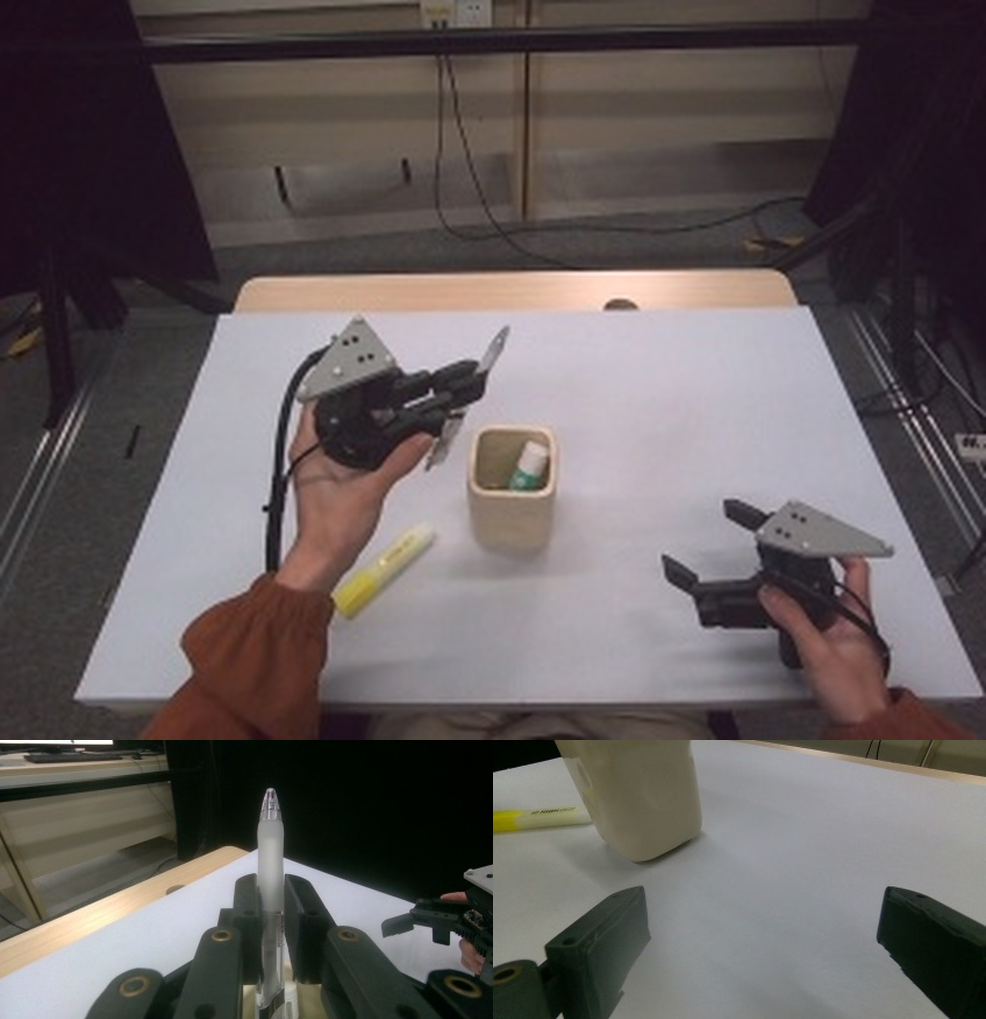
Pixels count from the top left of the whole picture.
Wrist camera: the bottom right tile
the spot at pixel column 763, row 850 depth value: 0.224 metres
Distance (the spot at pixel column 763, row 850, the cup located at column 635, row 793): 0.111 metres
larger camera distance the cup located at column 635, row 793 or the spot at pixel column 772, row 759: the spot at pixel column 772, row 759
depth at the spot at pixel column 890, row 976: 0.135 metres
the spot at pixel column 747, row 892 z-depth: 0.187 metres
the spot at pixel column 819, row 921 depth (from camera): 0.164 metres
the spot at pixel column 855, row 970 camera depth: 0.138 metres
